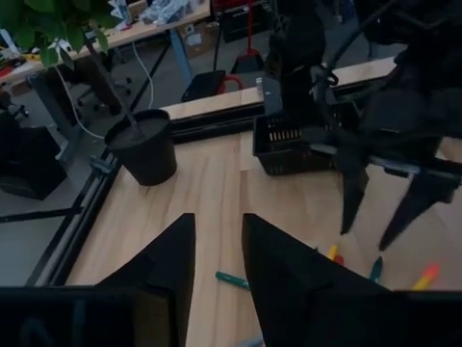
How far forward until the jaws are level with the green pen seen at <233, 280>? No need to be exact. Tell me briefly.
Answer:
About 20 cm.
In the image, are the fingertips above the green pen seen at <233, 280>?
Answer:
Yes.
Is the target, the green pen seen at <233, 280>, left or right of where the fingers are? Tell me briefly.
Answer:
Easy: right.
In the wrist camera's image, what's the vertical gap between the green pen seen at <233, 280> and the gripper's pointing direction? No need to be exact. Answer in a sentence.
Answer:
Jog 18 cm down.
